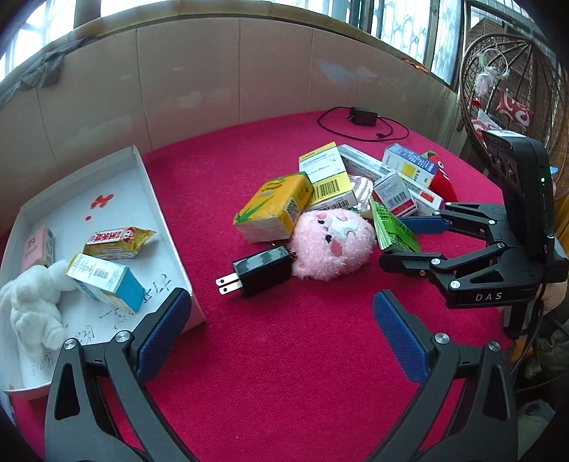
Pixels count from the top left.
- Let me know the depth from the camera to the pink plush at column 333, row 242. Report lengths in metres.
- approximately 0.161 m
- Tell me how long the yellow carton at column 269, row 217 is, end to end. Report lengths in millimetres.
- approximately 85 mm
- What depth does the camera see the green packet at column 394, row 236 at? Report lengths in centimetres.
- approximately 16.0 cm
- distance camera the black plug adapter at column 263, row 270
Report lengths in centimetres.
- approximately 15.7 cm
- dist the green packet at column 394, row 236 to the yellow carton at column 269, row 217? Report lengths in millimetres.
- approximately 102 mm
